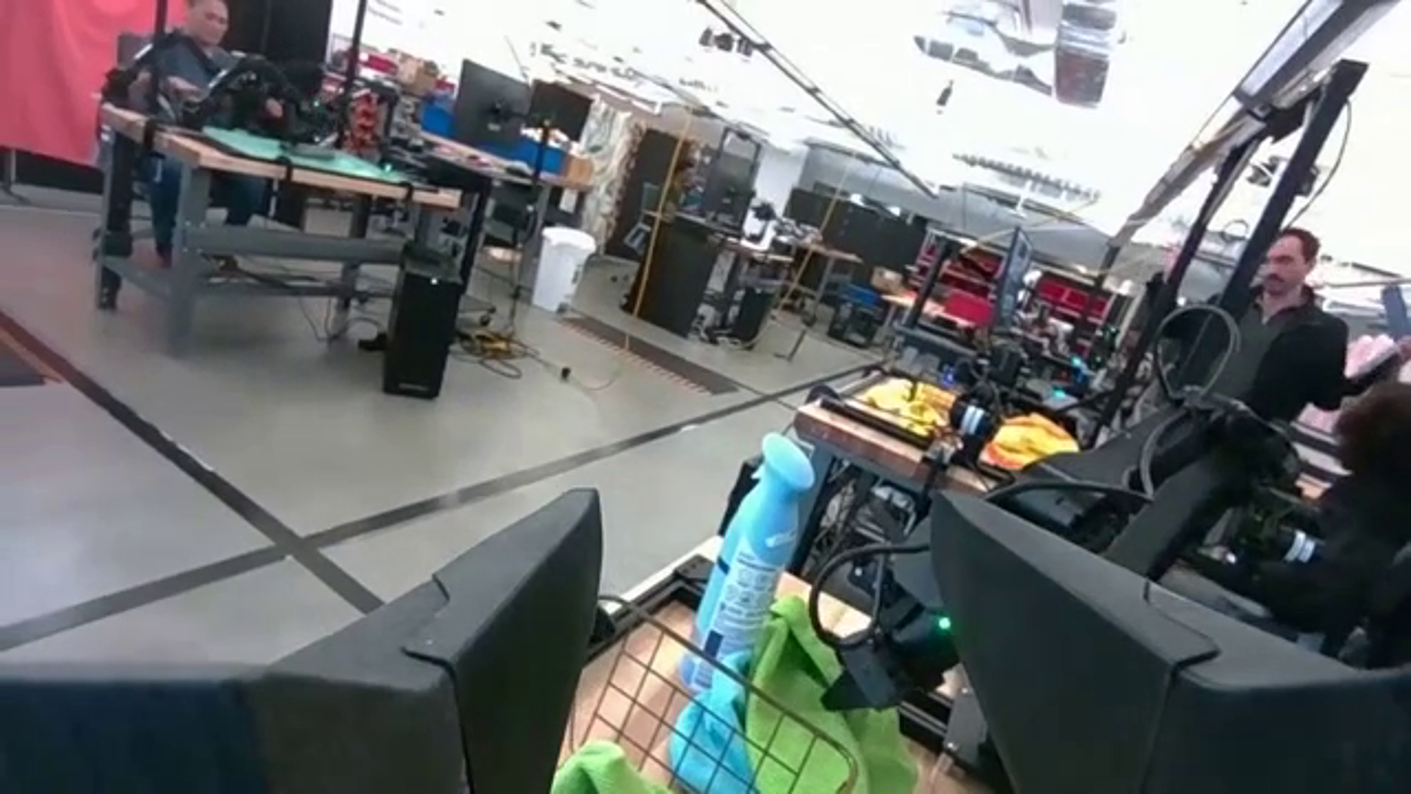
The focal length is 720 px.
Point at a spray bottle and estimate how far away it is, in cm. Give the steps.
Location: (761, 532)
Edge pixels: (712, 657), (798, 449)
Span in the image = √((798 − 712)² + (657 − 449)²) = 225 px
True span ≈ 20.2 cm
Depth = focal length × true span ÷ span in the image = 720 × 20.2 ÷ 225 = 64.6 cm
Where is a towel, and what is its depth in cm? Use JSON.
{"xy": [785, 759], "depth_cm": 53.6}
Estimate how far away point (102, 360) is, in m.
2.714
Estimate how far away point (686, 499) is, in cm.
320.8
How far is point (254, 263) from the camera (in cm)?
354.3
